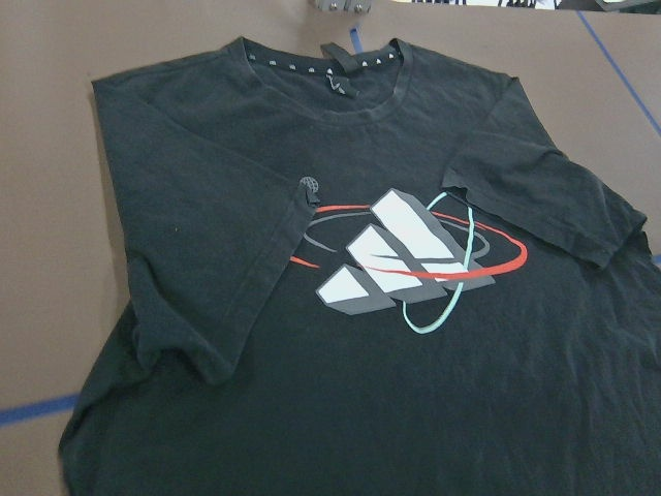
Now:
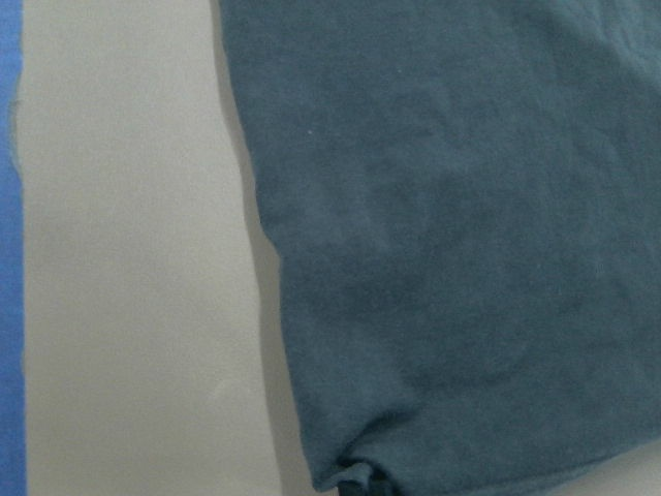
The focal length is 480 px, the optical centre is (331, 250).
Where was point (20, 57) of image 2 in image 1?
out of view
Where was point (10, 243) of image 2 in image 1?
out of view
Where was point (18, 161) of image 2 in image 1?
out of view
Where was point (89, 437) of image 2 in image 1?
out of view
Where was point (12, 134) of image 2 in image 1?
out of view
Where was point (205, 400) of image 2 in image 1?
out of view
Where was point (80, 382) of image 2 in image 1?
out of view
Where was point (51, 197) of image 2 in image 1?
out of view
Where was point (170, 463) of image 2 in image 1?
out of view
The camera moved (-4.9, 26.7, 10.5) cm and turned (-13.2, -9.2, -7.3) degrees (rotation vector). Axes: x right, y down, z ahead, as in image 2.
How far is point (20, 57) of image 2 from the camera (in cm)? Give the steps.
In image 1: out of view, so can't triangulate
Estimated depth ≈ 17.9 cm
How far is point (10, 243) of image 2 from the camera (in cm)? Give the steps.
In image 1: out of view, so can't triangulate
Estimated depth ≈ 16.5 cm
